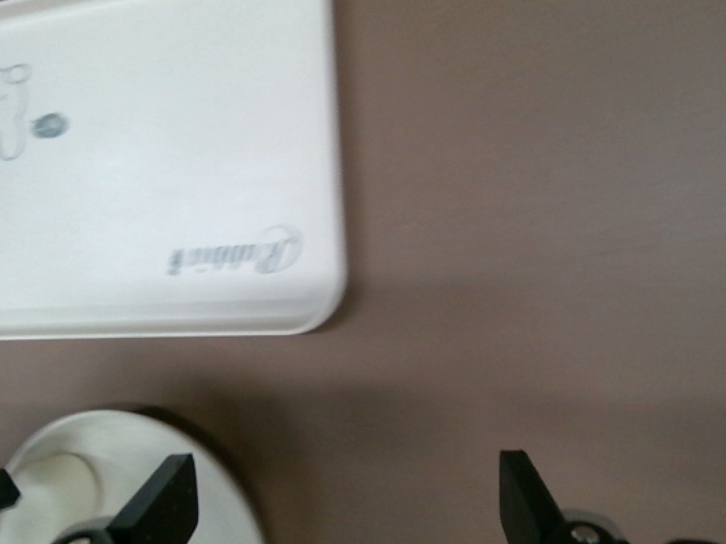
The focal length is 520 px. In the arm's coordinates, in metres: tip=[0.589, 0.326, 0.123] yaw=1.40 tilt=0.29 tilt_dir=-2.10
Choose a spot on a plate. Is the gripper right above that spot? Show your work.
Plate: pixel (113, 498)
Going straight down, the gripper lands at: (419, 378)
Offset right in the picture ≈ -0.199 m
Offset up in the picture ≈ -0.084 m
Picture right, in the arm's axes = (cos(yaw), sin(yaw)) = (cos(1.40), sin(1.40)) = (0.170, 0.985)
Picture up, in the arm's axes = (-sin(yaw), cos(yaw)) = (-0.985, 0.170)
Move = offset right · picture right + offset up · picture up = -0.199 · (0.170, 0.985) + (-0.084) · (-0.985, 0.170) = (0.049, -0.210) m
New position = tip + move = (0.589, 0.326) + (0.049, -0.210) = (0.638, 0.116) m
Distance to move = √(0.049² + (-0.210)²) = 0.216 m
Lined up (within 0.02 m)? 0.216 ≥ 0.02, so no
